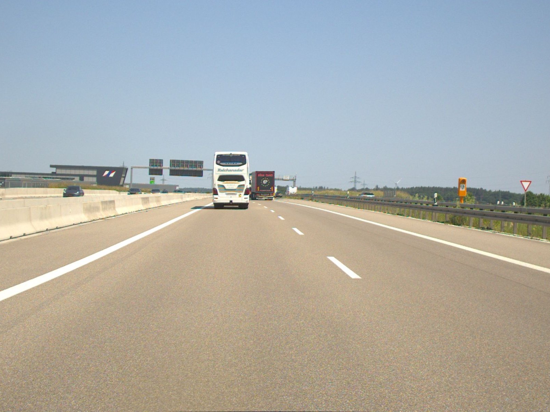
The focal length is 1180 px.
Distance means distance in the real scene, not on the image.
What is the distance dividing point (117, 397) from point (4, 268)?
13273mm

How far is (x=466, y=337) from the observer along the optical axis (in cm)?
1209

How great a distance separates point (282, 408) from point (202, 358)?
91.7 inches

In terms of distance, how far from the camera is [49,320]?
43.5ft

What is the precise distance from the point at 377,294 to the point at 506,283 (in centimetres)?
313

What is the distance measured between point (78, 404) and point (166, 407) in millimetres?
626

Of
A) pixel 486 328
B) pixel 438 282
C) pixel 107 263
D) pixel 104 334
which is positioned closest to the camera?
pixel 104 334

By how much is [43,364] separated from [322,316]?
184 inches

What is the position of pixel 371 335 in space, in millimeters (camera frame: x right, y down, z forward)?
(985, 1324, 12077)

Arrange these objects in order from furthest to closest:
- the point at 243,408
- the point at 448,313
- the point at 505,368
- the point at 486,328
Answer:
the point at 448,313, the point at 486,328, the point at 505,368, the point at 243,408

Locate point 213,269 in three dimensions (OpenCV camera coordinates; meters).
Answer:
(-1.12, 1.16, 21.43)

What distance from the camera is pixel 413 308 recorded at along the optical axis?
48.7ft

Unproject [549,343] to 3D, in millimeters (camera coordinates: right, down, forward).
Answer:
(2725, 1363, 11751)

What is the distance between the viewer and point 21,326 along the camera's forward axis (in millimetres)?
12668

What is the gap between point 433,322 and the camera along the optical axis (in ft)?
44.3

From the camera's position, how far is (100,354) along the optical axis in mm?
10644

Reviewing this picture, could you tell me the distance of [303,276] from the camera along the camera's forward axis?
774 inches

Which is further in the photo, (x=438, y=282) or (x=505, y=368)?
(x=438, y=282)

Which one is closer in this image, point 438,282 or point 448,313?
point 448,313

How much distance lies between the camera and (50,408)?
8.19 meters

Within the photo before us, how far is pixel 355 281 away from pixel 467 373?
9.40 metres

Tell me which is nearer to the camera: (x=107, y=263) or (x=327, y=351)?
(x=327, y=351)

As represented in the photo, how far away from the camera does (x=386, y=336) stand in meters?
12.1
